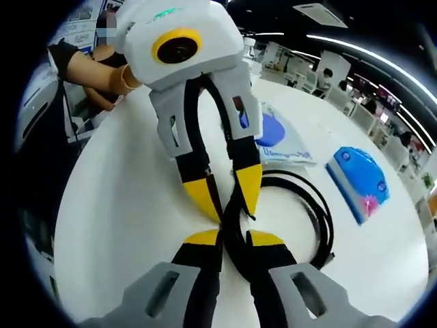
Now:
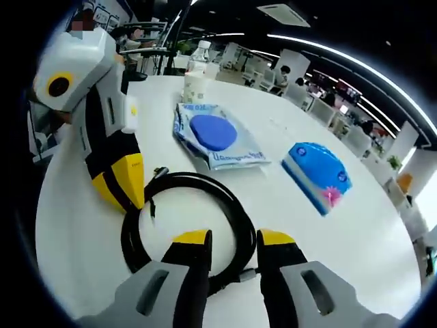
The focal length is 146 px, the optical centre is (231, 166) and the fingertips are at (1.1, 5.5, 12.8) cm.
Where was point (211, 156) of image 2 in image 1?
[261, 150]
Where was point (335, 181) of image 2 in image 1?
[375, 190]
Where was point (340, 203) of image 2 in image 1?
[377, 214]
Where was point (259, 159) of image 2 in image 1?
[306, 159]
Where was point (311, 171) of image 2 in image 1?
[353, 177]
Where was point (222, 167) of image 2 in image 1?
[272, 161]
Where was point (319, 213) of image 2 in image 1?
[356, 221]
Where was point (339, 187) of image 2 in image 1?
[377, 197]
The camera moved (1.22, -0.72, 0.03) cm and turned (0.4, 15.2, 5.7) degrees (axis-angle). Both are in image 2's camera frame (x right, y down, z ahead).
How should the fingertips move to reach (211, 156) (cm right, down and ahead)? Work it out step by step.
In image 1: (261, 150)
Lens distortion: small
Without the rotation = (261, 150) rotated by (-0.4, -15.2, -5.7) degrees = (220, 150)
Shift in x = 220 - 211 = 9 px, too small to triangulate
Estimated depth ≈ 17.8 cm
Right of the camera = (x - centre x) · depth / focal length = (211 - 231) · 17.8 / 146 = -2.4 cm
Down from the camera = (y - centre y) · depth / focal length = (156 - 166) · 17.8 / 146 = -1.2 cm
From the fingertips = (right, down, depth) - fingertips = (-2.4, -1.2, 17.8) - (1.1, 5.5, 12.8) = (-3.5, -6.7, 5.0) cm
Would the fingertips close on that exact spot? no
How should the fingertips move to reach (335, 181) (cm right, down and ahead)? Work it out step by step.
In image 1: (375, 190)
Lens distortion: too large to triangulate
Estimated depth ≈ 19.6 cm
Right of the camera ≈ 17.2 cm
Down from the camera ≈ 2.4 cm
From the fingertips = (right, down, depth) - fingertips = (17.2, 2.4, 19.6) - (1.1, 5.5, 12.8) = (16.1, -3.1, 6.8) cm
Would the fingertips close on that exact spot? no
